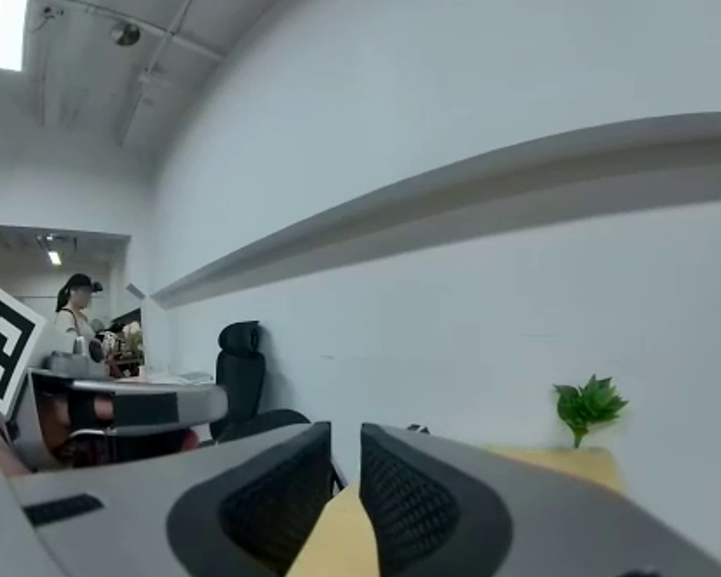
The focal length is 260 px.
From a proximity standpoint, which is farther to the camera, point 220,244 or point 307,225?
point 220,244

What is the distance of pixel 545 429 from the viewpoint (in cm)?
58.3

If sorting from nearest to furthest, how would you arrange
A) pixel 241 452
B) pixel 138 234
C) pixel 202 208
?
pixel 241 452
pixel 202 208
pixel 138 234

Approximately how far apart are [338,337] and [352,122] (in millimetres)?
765

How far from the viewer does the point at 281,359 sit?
3.961ft

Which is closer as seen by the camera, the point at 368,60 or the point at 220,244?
the point at 368,60

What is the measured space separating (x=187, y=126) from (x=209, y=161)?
958 millimetres

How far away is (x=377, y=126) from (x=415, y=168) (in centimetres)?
21.0

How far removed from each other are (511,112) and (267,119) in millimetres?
1043

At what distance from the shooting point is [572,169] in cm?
56.6

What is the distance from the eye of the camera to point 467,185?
2.366 feet

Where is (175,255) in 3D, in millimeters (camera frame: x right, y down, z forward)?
(-1422, -263, 1747)

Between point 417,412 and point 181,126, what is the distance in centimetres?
295.9

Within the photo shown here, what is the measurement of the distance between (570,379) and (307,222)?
0.940 metres

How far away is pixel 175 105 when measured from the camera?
189.9cm

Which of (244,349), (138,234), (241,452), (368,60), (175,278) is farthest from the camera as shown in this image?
(138,234)

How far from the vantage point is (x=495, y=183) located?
0.686 metres

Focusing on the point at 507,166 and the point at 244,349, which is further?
the point at 244,349

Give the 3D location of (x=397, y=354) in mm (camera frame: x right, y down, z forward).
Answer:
(125, 219, 853)

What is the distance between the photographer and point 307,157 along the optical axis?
0.897 m

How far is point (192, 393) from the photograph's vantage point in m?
0.151

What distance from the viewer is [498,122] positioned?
52.9 centimetres

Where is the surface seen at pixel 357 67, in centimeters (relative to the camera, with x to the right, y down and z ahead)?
(0.1, -78.6, 77.9)
